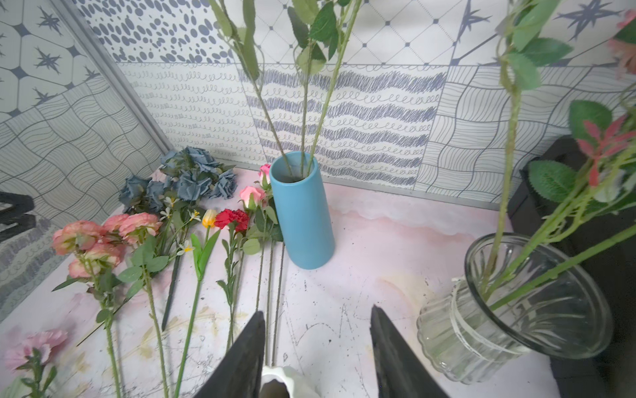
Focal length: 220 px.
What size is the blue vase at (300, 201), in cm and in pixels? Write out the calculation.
True size ≈ 21.4 cm
Edge pixels: (290, 152), (314, 268)
Size in the image = √((314 − 290)² + (268 − 152)²) = 118 px
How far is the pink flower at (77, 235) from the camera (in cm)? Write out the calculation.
True size ≈ 5.4 cm
Edge pixels: (75, 221), (80, 249)
Size in the image = √((80 − 75)² + (249 − 221)²) = 28 px
Depth = focal length × true size ÷ size in the image = 220 × 5.4 ÷ 28 = 42.4 cm
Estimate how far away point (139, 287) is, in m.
0.423
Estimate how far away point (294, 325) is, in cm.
38.5
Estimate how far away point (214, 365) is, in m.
0.361
